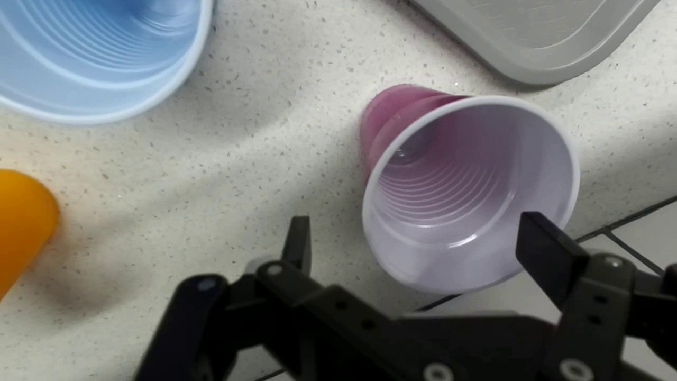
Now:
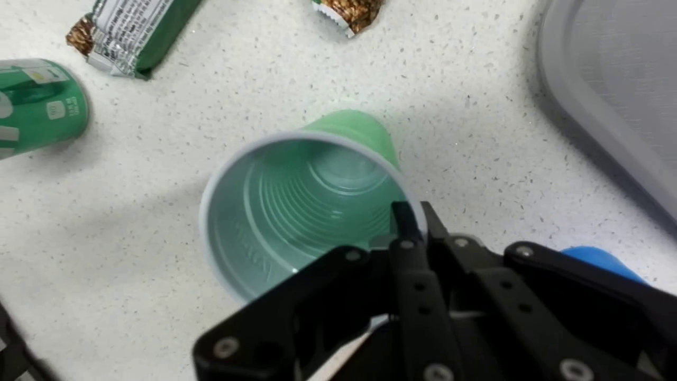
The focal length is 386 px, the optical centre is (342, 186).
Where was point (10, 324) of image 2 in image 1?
out of view
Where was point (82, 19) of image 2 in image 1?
out of view
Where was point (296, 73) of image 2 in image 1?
out of view
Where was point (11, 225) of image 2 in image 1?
out of view
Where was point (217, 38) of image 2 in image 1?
out of view
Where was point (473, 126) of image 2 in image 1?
out of view
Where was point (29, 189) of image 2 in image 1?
out of view
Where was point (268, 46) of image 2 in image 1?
out of view
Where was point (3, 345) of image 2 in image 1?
out of view
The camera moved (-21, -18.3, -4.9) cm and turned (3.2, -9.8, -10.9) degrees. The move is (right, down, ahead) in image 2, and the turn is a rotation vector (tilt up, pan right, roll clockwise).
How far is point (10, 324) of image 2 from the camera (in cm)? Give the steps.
In image 1: out of view, so can't triangulate
Depth: about 37.3 cm
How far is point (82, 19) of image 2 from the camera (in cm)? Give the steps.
In image 1: out of view, so can't triangulate
Depth: about 24.0 cm
